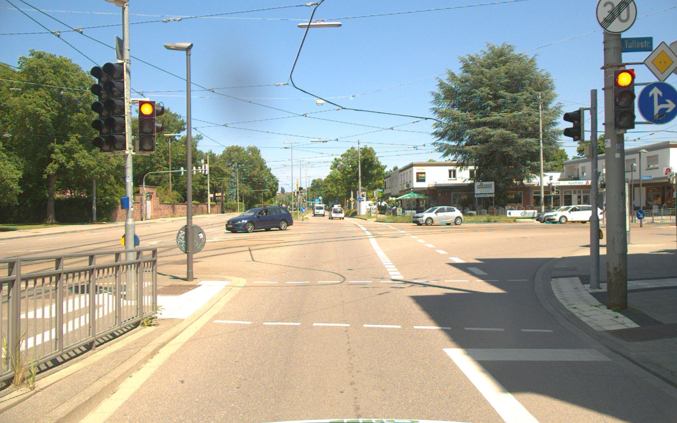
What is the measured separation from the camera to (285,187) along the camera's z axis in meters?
65.8

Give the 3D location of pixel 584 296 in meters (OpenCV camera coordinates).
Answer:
(4.03, 1.42, 9.54)

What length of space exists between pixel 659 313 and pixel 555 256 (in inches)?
366

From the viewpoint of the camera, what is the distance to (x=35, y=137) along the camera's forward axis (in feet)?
155

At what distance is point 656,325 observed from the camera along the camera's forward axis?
23.9 feet

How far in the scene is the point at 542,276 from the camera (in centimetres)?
1241

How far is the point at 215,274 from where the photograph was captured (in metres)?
13.2

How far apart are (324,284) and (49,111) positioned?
138 feet

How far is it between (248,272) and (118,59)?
5889mm

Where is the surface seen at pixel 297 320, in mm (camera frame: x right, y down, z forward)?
(-648, 1487, 7925)

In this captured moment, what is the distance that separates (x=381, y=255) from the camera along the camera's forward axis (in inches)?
704

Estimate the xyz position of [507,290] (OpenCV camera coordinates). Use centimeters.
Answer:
(300, 144, 1048)

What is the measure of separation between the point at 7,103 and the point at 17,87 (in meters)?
3.15

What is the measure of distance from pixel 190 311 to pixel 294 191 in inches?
2259

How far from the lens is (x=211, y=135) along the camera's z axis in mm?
55033

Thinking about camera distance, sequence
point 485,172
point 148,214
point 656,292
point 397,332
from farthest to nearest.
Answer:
point 148,214 > point 485,172 > point 656,292 > point 397,332

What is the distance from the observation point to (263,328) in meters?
7.32

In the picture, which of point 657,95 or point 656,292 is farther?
point 656,292

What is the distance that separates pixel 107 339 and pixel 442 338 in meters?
3.93

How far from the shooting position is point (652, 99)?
8173mm

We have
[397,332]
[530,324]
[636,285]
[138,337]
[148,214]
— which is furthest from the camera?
[148,214]

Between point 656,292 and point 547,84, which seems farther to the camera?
point 547,84

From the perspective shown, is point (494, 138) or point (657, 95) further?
point (494, 138)
